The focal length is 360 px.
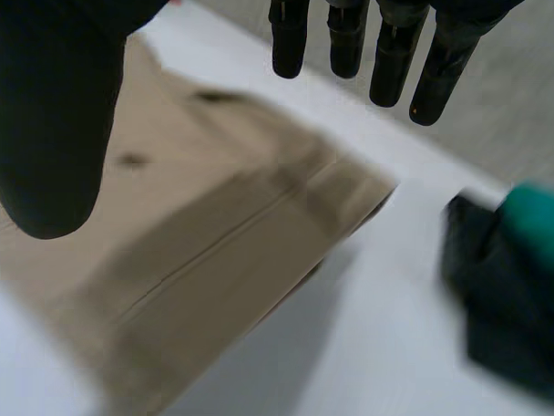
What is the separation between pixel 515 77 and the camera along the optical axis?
0.535 metres

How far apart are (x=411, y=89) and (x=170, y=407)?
0.595 meters

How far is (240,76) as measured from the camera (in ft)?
1.638

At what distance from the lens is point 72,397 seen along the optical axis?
0.152 m

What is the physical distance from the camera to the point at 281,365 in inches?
7.92

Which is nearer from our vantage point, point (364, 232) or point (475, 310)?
point (475, 310)

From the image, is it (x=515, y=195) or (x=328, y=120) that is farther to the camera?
(x=328, y=120)

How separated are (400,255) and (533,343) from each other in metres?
0.115

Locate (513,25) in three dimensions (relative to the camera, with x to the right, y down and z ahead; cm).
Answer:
(33.9, -26.2, 50.9)

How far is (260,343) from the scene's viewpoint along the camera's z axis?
0.206 m

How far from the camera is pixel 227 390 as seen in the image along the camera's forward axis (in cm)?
18.0

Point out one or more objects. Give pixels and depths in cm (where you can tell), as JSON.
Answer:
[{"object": "waistband", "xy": [261, 235]}, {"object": "dark garment", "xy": [506, 299], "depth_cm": 25.0}]

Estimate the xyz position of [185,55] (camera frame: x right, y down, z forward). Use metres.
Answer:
(-0.122, -0.204, 0.475)

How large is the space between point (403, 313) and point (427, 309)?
2.9 cm

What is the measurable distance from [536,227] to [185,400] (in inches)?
11.10

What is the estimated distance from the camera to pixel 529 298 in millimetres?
245

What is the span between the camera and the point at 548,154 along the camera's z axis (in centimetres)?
55.6

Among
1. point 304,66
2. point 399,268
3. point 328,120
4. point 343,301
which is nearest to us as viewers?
point 343,301
